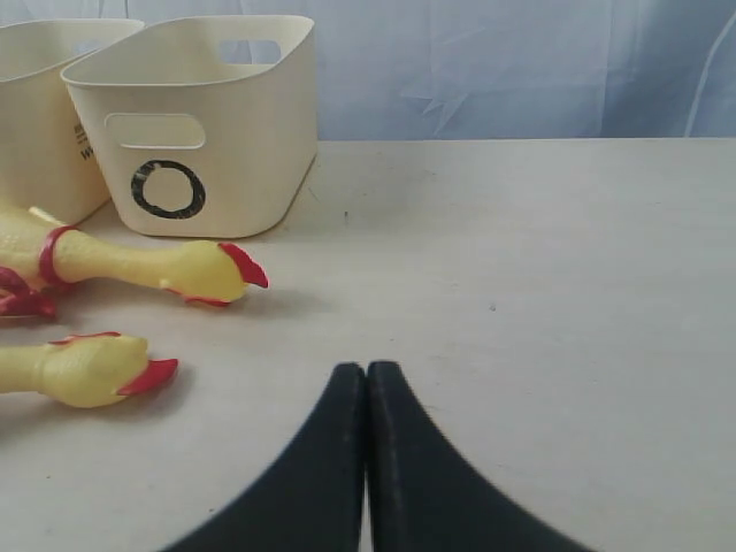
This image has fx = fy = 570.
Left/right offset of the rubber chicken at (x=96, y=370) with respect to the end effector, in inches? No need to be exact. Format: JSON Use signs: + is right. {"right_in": -6}
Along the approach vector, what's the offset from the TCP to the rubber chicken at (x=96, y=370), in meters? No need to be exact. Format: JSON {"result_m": 0.20}
